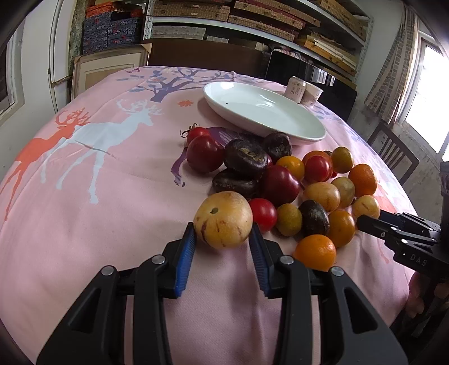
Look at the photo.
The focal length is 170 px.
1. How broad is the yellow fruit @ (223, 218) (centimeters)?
About 3.7 cm.
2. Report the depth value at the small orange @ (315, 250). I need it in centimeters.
It's roughly 10.6 cm from the lens.
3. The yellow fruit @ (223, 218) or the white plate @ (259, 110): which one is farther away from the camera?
The white plate is farther.
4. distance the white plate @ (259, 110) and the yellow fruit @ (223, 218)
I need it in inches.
Looks like 12.2 in.
